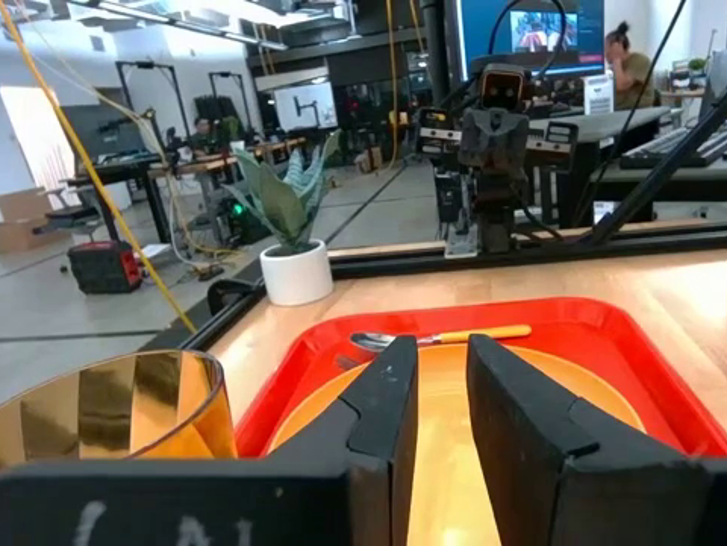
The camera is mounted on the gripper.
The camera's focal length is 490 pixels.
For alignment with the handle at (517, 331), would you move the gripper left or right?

Confirmed: right.

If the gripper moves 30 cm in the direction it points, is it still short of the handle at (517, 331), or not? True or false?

true

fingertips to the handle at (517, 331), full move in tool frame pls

Go 11.0 cm right, 17.6 cm down and 37.6 cm forward.

